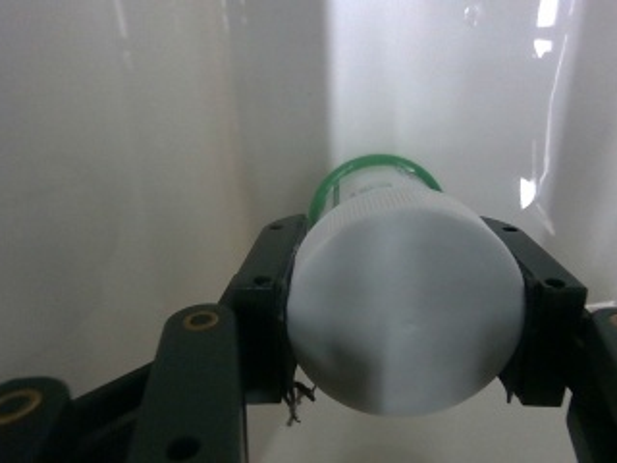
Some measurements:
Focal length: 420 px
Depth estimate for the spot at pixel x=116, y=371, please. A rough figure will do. Around 20 cm.
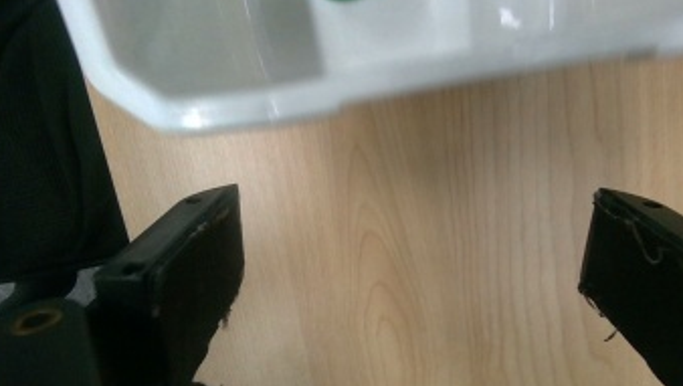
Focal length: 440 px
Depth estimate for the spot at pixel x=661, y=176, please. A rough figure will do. Around 23 cm.
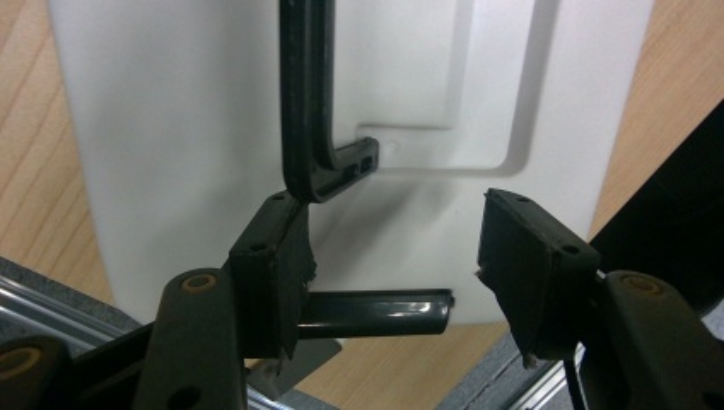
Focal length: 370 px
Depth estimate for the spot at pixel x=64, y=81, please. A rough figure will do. Around 10 cm.
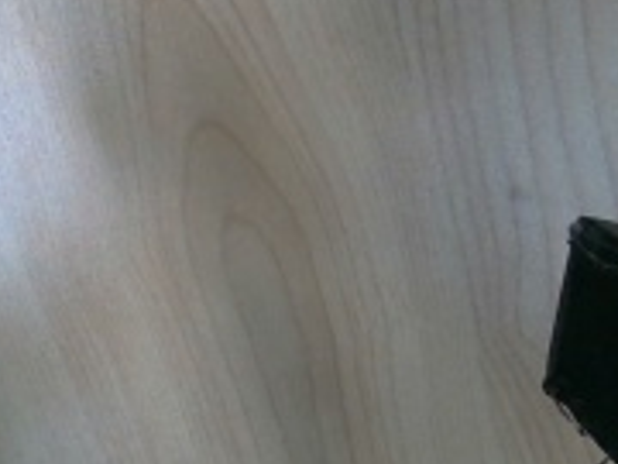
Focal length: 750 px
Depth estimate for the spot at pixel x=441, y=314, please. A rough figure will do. Around 18 cm.
